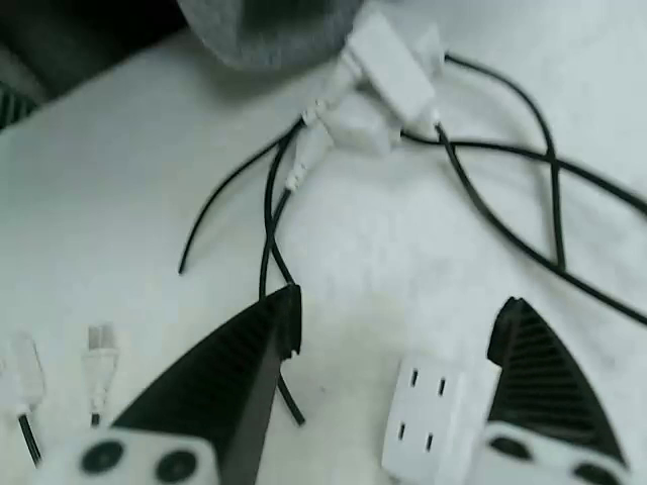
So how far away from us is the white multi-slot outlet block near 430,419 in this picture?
Depth: 20.0 centimeters.
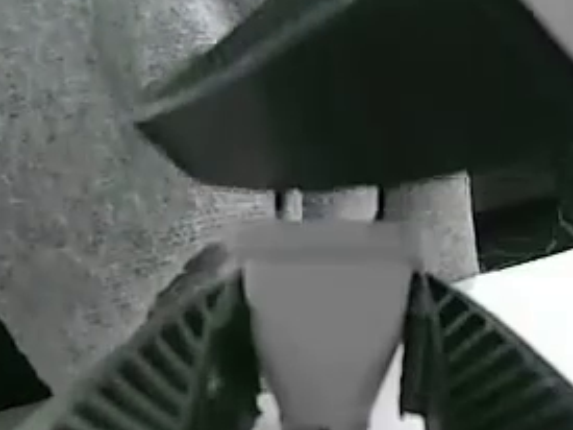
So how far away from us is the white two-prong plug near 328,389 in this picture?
Depth: 12.4 centimeters.
